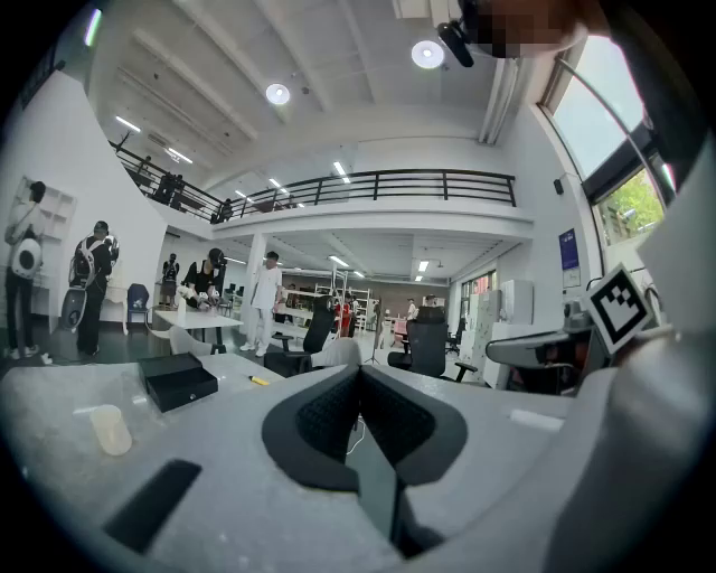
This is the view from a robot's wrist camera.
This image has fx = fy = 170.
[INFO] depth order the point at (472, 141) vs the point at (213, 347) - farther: the point at (472, 141)
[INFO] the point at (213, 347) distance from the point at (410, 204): 3.1 m
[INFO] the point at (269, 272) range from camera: 2.6 m
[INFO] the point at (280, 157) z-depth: 4.0 m
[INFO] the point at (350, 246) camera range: 4.8 m
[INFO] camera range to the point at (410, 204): 2.6 m
